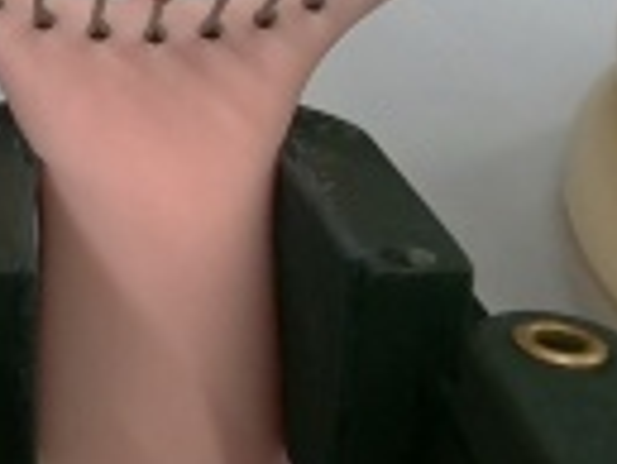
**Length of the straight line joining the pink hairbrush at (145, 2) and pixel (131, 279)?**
Around 2.5 centimeters.

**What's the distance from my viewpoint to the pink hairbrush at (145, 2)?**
Looks like 9.2 centimeters.

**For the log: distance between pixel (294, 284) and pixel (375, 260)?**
1.4 centimeters

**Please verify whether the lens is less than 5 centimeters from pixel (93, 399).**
No.

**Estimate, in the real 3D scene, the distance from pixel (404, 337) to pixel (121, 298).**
My estimate is 2.6 centimeters.

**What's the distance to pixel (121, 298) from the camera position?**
Somewhere near 9.3 centimeters.

